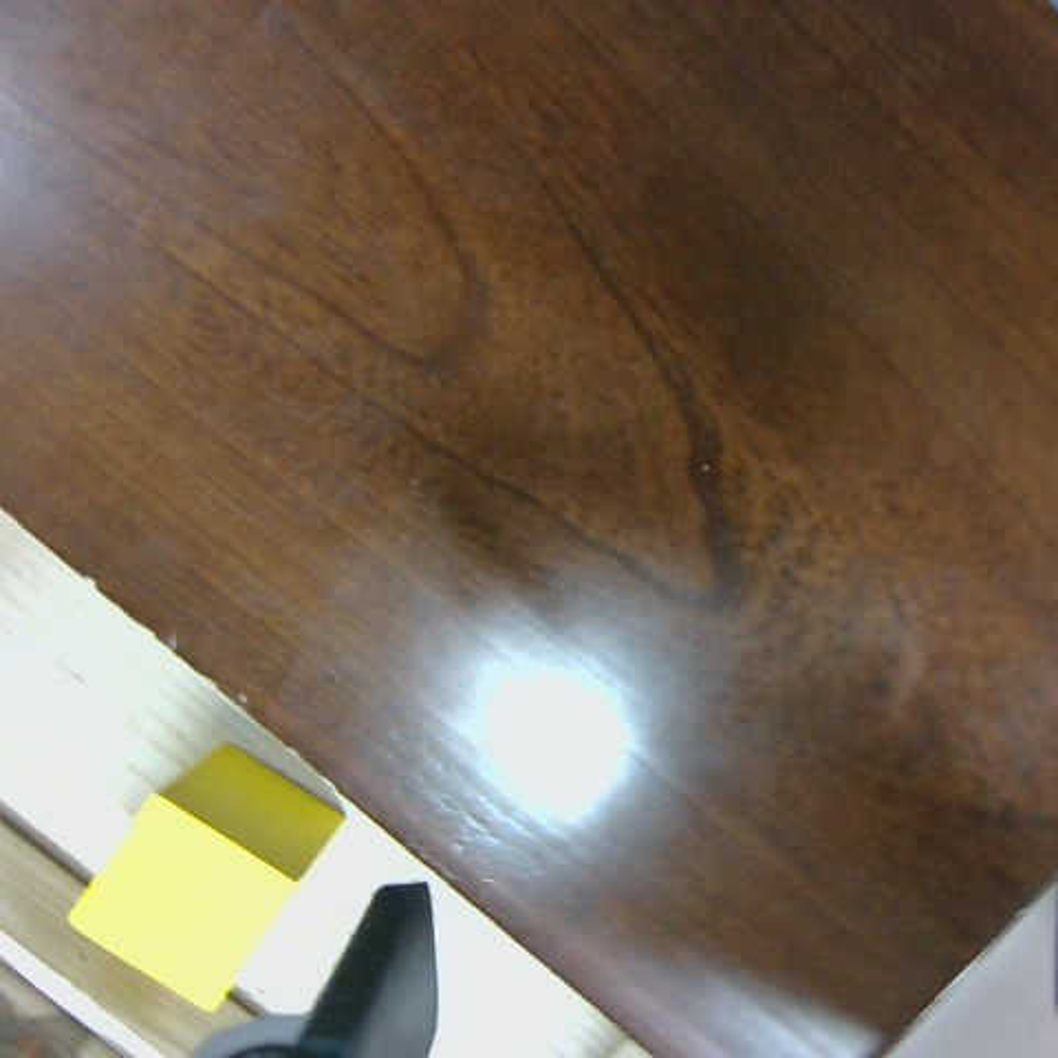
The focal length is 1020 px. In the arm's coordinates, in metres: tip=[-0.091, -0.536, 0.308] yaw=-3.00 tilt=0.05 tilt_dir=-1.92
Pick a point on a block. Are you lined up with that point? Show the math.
Block: pixel (214, 854)
Going straight down, the gripper lands at: (701, 735)
Gap right in the picture ≈ -0.139 m
Gap up in the picture ≈ -0.041 m
Picture right, in the arm's axes = (cos(yaw), sin(yaw)) = (cos(-3.00), sin(-3.00)) = (-0.990, -0.141)
Picture up, in the arm's axes = (-sin(yaw), cos(yaw)) = (0.141, -0.990)
Move = gap right × picture right + gap up × picture up = -0.139 × (-0.990, -0.141) + (-0.041) × (0.141, -0.990) = (0.132, 0.060) m
Goal = tip + move = (-0.091, -0.536) + (0.132, 0.060) = (0.041, -0.476) m
Length of the move = √(0.132² + 0.060²) = 0.145 m
Lined up (within 0.02 m)? 0.145 ≥ 0.02, so no
